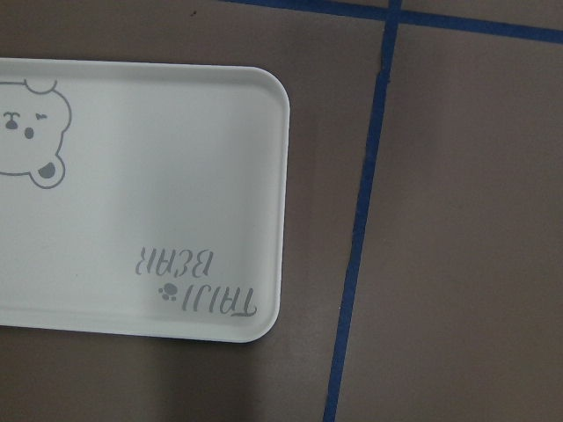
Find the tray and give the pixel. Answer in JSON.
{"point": [158, 193]}
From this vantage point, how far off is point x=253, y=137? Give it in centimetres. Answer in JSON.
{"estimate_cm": 33}
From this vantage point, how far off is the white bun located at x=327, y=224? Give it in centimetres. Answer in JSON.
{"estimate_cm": null}
